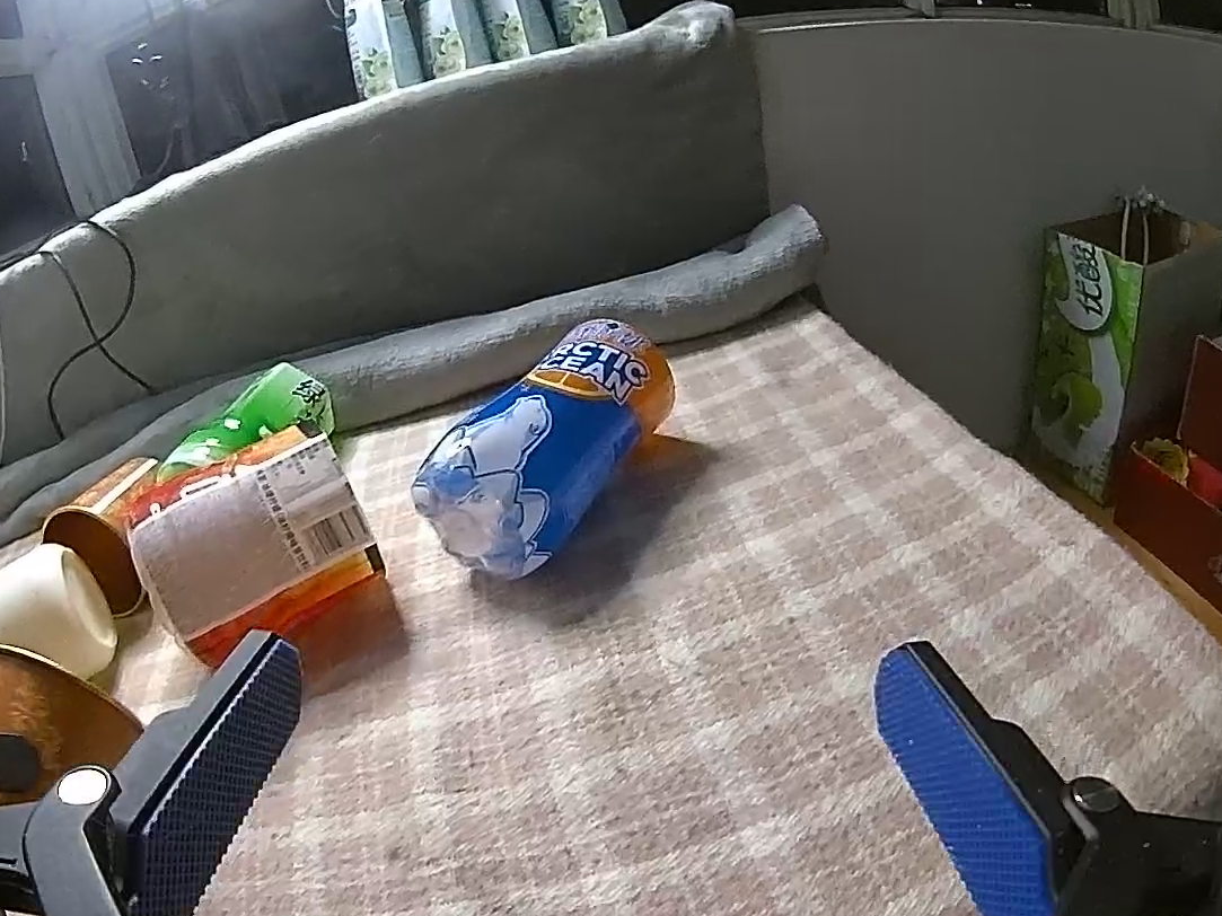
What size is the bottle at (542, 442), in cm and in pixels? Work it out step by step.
Physical size ≈ 13.1 cm
Opposite edges: (450, 553), (636, 330)
Apparent size = √((636 − 450)² + (553 − 330)²) = 290 px
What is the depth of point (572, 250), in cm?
45.8
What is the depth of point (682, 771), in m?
0.19
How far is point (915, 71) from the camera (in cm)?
42.4
